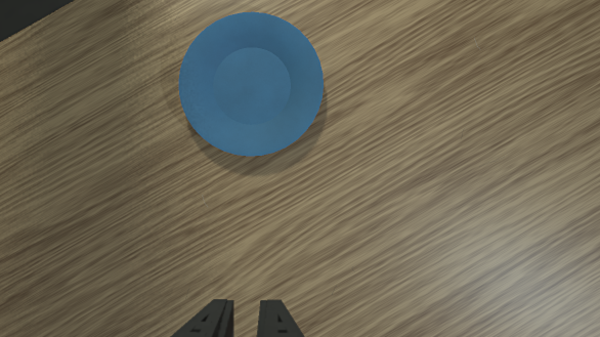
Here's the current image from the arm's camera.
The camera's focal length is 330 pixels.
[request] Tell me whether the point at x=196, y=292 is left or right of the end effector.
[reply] left
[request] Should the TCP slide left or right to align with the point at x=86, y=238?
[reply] Left, judging by the image.
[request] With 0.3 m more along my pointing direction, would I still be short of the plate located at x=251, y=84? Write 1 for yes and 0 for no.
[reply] 0
